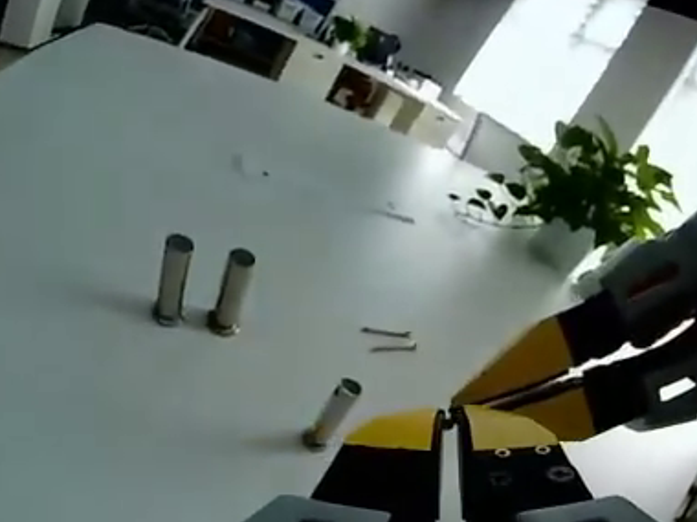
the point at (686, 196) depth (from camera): 1.8m.
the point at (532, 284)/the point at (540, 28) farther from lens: The point at (540, 28).
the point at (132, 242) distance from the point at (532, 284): 0.6m.
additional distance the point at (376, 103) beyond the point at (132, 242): 3.2m.
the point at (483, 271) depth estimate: 0.6m.
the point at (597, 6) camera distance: 2.5m.
